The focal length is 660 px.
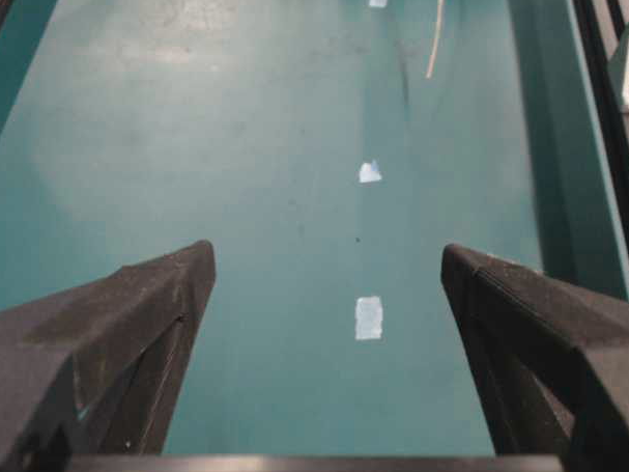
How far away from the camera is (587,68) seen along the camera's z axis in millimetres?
316

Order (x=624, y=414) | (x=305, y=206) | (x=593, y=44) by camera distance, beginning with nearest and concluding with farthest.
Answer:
1. (x=624, y=414)
2. (x=305, y=206)
3. (x=593, y=44)

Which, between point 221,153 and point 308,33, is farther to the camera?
point 308,33

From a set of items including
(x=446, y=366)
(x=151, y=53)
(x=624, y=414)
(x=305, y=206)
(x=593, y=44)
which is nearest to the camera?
(x=624, y=414)

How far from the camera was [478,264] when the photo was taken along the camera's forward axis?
0.144m

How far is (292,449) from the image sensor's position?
0.750 ft

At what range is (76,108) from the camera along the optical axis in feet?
1.036

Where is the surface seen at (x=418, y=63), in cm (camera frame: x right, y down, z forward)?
(5.3, -8.8, 33.7)

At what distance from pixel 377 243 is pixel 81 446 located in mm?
197

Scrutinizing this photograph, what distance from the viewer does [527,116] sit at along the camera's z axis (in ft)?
1.043

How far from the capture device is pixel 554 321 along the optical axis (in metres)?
0.108

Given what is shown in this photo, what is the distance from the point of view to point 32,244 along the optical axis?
27.3cm

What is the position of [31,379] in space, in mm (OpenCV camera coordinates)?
(-38, 19, 87)

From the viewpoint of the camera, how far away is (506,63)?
338 mm

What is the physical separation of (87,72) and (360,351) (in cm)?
19.8

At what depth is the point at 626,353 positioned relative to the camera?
94 millimetres

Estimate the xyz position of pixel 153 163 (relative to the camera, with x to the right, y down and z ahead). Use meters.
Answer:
(-0.073, -0.033, 0.298)

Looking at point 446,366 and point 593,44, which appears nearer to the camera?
point 446,366

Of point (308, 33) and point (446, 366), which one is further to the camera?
point (308, 33)

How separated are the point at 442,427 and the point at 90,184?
18.0cm

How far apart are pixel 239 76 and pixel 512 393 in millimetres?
239

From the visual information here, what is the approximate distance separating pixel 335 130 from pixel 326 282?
0.083 m

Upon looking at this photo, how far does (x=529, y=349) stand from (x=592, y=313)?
0.040 ft
